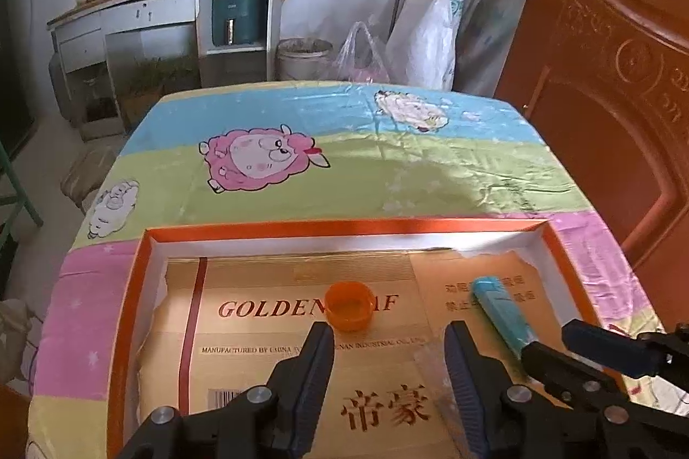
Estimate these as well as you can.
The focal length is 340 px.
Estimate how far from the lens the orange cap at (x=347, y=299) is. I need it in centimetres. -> About 20.2 cm.
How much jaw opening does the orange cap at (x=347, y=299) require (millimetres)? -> I'd estimate 29 mm.
